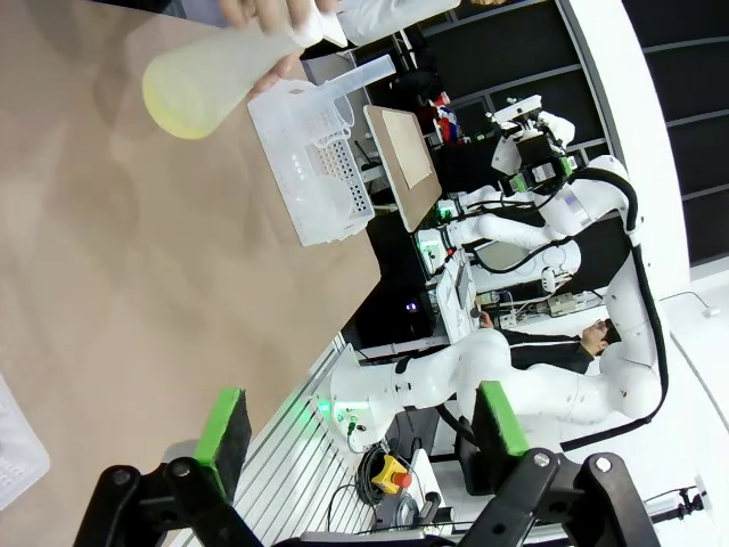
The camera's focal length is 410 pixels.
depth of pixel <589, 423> approx. 72.1 cm
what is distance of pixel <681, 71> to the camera approx. 309.4 cm
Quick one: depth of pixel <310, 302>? approx. 67.4 cm
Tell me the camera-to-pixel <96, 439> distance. approx. 28.5 cm
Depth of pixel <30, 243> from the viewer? approx. 26.9 cm
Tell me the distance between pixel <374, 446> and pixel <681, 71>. approx. 488.7 cm
